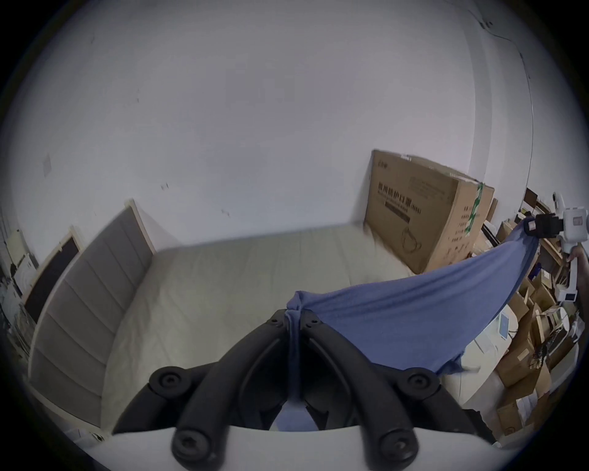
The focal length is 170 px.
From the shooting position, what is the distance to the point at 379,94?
2.396 ft

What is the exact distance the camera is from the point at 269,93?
2.193 ft

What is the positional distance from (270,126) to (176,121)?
500 millimetres

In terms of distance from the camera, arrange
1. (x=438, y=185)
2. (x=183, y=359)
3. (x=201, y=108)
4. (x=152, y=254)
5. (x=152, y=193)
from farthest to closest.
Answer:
(x=152, y=254)
(x=152, y=193)
(x=201, y=108)
(x=438, y=185)
(x=183, y=359)

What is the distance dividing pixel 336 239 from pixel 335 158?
0.477 m

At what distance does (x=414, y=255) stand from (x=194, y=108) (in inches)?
52.03

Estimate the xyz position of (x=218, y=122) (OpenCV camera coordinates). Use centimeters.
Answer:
(-38.2, -56.8, 69.6)

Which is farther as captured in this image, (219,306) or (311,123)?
(311,123)

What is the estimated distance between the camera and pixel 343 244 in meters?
0.958

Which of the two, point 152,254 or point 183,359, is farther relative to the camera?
point 152,254

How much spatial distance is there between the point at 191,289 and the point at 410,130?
1.609m

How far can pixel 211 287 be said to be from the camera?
0.707 metres

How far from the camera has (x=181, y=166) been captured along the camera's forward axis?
2.506 feet

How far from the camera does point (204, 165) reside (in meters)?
0.797

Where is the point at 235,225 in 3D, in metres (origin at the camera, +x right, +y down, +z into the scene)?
(-0.362, -0.067, 1.020)

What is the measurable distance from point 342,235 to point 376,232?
0.244 meters

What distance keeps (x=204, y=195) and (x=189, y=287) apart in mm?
502

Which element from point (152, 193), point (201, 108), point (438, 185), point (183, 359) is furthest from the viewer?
point (152, 193)

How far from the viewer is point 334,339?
7.0 cm

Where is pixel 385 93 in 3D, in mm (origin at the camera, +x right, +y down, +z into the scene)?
(545, -864, 726)

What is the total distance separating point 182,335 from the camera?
19.61 inches

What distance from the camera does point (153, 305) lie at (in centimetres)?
59.2
